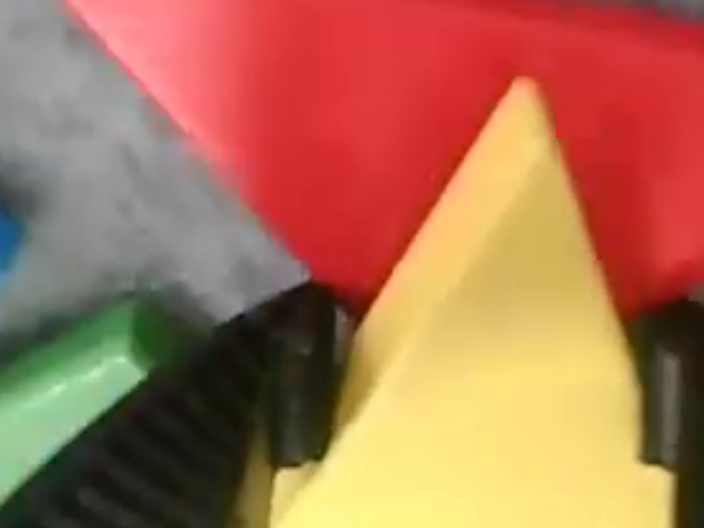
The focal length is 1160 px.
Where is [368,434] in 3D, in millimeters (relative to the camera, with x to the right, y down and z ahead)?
(2, 16, 115)

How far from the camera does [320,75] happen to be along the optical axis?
0.105 metres

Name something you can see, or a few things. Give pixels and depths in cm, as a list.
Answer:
- yellow triangle (473, 457): 11.7 cm
- long red triangle (386, 72): 10.4 cm

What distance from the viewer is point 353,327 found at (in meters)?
0.124

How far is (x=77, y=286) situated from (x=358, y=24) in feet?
0.156

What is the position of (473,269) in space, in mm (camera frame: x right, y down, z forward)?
(11, 0, 102)

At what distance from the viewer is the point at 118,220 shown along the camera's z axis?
0.123m

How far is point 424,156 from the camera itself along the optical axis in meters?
0.110

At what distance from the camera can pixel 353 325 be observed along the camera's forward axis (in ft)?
0.408

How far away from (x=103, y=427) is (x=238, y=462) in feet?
0.040

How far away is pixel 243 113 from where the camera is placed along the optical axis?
0.109 meters

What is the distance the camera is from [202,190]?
0.393ft

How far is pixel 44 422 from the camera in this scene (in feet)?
0.424

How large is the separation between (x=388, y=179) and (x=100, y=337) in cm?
3.6
